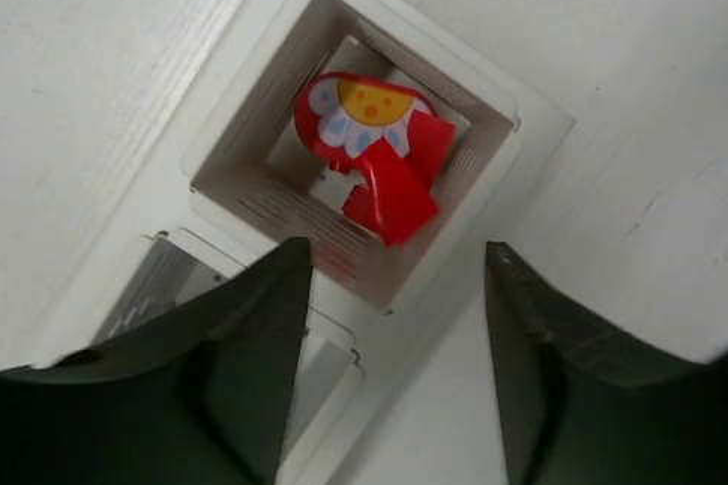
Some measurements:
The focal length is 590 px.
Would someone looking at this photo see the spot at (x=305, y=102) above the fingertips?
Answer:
yes
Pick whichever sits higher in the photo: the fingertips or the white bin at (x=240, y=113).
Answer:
the white bin at (x=240, y=113)
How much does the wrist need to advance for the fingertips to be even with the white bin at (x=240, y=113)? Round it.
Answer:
5 centimeters
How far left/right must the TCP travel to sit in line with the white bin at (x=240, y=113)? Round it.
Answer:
left by 5 centimeters
